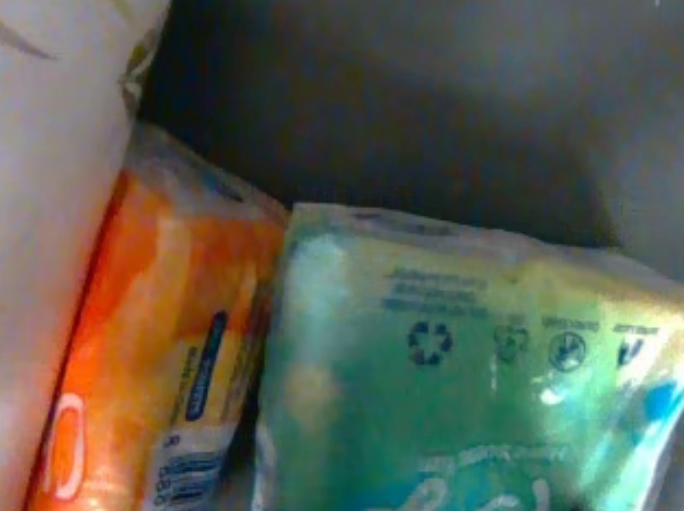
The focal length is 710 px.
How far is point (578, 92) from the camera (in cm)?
10.0
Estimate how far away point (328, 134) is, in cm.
10.4
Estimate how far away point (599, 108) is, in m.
0.101
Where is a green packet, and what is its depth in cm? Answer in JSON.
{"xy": [490, 357], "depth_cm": 7.6}
